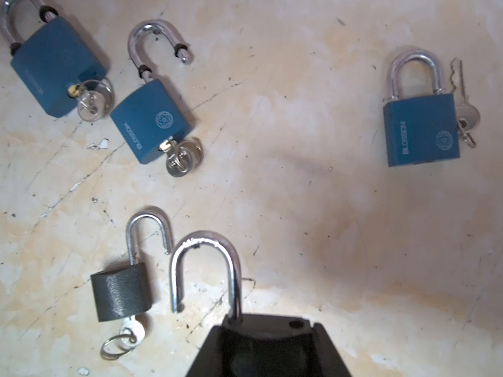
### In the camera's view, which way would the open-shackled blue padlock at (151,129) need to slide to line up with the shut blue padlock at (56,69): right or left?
left

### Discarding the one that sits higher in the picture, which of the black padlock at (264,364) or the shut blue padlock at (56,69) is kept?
the black padlock

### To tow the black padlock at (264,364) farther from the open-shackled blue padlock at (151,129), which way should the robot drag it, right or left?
right

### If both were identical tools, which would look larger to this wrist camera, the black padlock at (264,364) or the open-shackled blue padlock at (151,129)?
the black padlock

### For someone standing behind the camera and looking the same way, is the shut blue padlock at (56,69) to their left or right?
left

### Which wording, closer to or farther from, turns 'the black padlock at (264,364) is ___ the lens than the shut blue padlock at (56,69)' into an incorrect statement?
farther from

